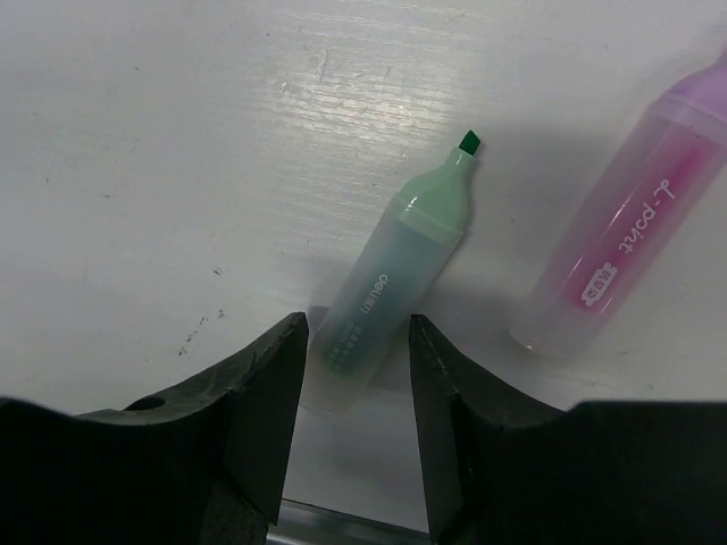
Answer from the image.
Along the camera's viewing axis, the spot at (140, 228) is 15.7 cm out.
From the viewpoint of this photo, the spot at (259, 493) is 9.3 cm away.
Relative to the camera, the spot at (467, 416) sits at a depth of 6.8 cm.
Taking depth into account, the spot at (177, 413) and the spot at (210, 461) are 0.9 cm apart.
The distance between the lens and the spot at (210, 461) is 6.6 cm.
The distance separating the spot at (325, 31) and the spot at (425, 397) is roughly 10.8 cm.
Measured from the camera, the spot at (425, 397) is 10.4 cm away.
